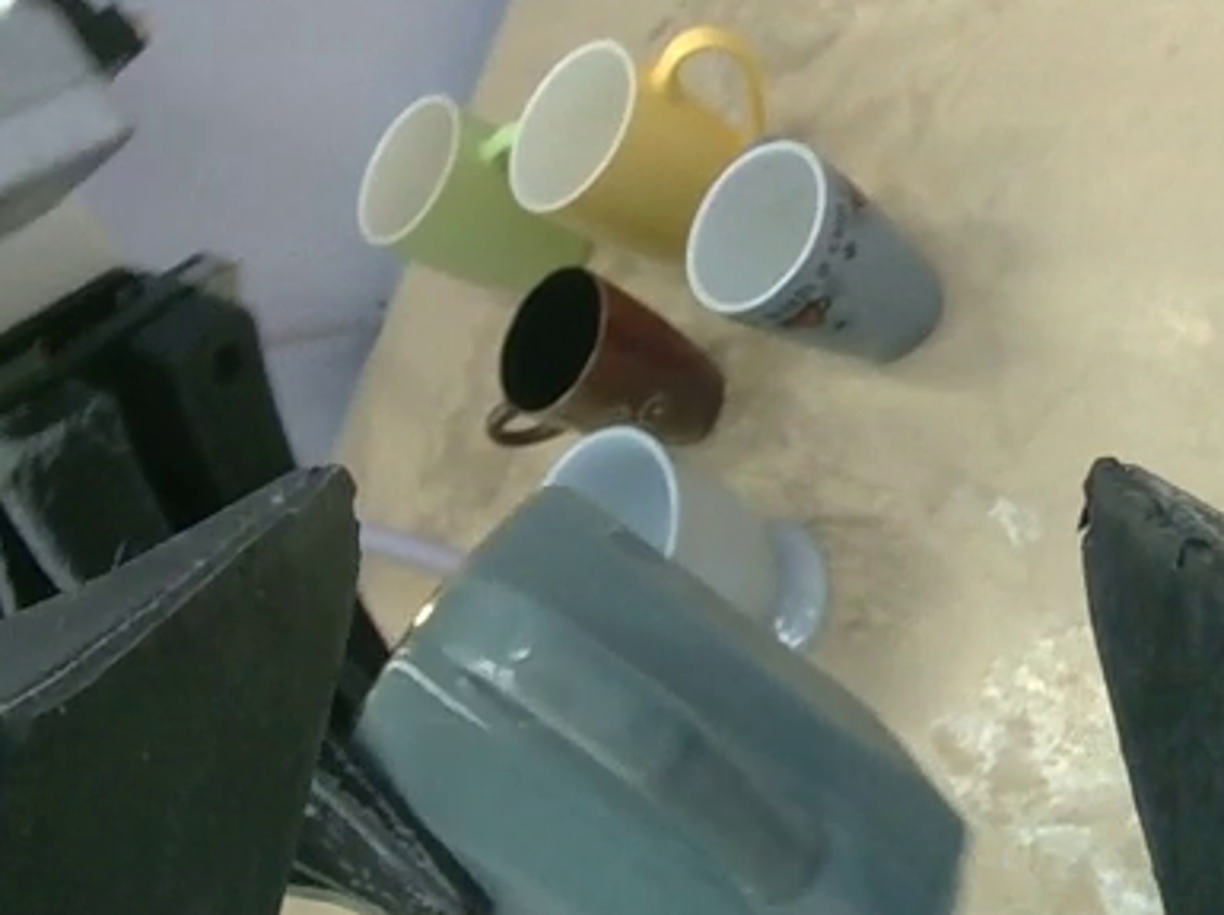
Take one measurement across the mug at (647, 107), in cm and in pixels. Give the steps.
Physical span ≈ 9.0 cm
Endpoints: (598, 237), (674, 38)
Apparent span = sqrt((674 - 598)^2 + (237 - 38)^2) = 213 px
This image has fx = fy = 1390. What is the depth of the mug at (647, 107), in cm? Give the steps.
Distance = focal length * physical span / apparent span = 1390 * 9.0 / 213 = 58.7 cm
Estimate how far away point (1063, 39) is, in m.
0.560
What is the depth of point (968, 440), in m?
0.523
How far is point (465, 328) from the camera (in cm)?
79.6
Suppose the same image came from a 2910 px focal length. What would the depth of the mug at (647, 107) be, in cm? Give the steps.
Distance = focal length * physical span / apparent span = 2910 * 9.0 / 213 = 123.0 cm
